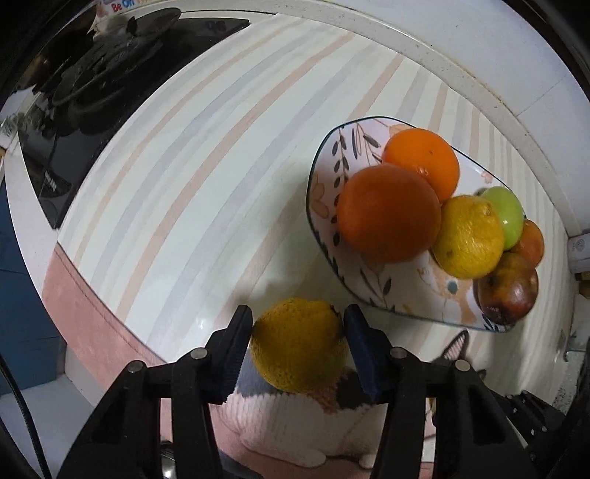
depth at the yellow lemon at <298, 344> (millimeters): 99
straight-line distance the yellow lemon at <298, 344> to the plate at <325, 206> (millimeters): 91
range to the plate at <325, 206> (millimeters): 150
depth of the surface at <229, 269> (millimeters): 160
distance the surface at <170, 253> to the surface at <229, 269> (millimeters): 51
sensor-to-surface at <227, 63> distance (millimeters): 192
distance between the surface at <188, 337> and the surface at <227, 63> (millimeters): 292
